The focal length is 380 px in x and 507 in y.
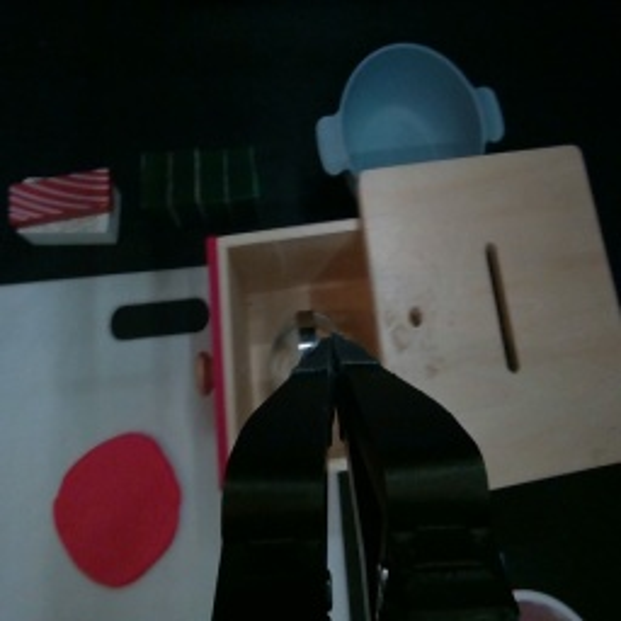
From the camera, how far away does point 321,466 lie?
0.073 meters

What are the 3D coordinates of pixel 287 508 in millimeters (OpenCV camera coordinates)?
(-4, 27, 70)

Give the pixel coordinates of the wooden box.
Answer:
(462, 268)

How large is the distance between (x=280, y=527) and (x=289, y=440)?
14 mm

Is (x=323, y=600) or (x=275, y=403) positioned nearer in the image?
(x=323, y=600)

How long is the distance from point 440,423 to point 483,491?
0.015m

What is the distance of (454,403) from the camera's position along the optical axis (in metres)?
0.256

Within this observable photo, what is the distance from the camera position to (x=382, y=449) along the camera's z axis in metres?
0.077

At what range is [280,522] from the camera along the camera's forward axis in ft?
0.231

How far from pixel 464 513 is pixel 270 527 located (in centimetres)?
3.6

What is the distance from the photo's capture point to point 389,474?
0.237 feet

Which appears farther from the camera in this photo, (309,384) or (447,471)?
(309,384)

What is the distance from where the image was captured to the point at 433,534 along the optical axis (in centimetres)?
7.0

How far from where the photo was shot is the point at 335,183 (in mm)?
413

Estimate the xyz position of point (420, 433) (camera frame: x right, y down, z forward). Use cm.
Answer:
(2.4, 1.9, 7.9)

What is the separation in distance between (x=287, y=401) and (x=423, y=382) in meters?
0.183

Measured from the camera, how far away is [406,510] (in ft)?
0.231

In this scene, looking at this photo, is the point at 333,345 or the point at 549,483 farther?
the point at 549,483
